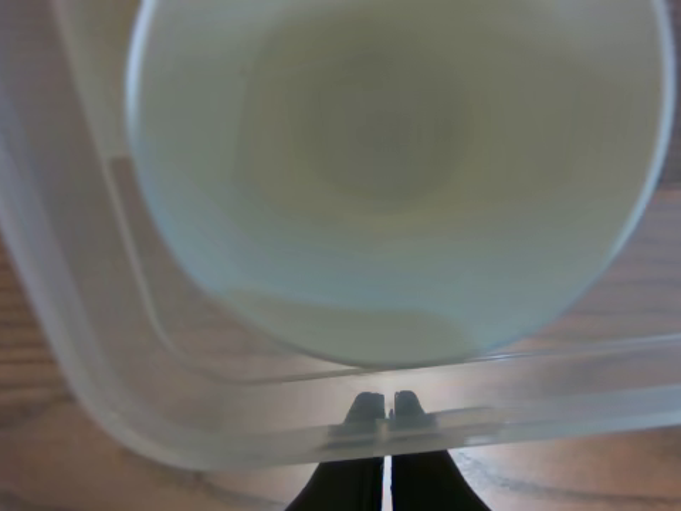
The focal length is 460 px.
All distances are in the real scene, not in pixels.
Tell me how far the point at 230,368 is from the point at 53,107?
10.5cm

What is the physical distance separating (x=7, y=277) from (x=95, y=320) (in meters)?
0.033

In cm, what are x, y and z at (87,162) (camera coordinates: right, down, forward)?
(-8.2, -3.0, 15.7)

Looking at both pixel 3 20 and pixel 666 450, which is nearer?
pixel 3 20

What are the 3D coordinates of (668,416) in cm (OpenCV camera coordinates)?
(13.4, 6.6, 17.6)

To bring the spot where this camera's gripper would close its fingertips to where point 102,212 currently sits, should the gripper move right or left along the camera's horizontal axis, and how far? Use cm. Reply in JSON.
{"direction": "left", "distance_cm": 8.6}

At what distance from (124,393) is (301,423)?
69 millimetres

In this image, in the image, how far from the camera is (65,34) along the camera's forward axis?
0.146 metres

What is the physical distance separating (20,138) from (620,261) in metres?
0.208

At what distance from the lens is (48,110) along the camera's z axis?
0.502 feet

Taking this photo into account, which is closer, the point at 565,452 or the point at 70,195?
the point at 70,195

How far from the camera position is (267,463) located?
0.190 meters

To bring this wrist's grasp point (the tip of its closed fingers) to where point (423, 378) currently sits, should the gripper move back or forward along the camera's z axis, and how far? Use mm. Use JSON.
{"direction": "forward", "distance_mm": 82}

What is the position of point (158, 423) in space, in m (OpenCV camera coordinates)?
(-0.071, 0.066, 0.186)

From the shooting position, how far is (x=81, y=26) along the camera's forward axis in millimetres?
146

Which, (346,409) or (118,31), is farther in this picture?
(346,409)

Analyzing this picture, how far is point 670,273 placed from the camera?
0.160 meters

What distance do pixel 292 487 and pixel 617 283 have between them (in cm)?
15.2

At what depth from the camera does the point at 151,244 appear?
0.164 meters

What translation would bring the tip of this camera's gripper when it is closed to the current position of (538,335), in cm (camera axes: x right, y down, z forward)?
(6.8, -0.4, 7.5)

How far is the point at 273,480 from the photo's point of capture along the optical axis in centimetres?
19.2

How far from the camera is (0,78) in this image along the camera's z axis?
0.151 m

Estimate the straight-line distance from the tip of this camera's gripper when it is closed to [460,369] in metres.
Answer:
0.089

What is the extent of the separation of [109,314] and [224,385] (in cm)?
4.9

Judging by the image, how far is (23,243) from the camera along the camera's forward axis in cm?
16.7
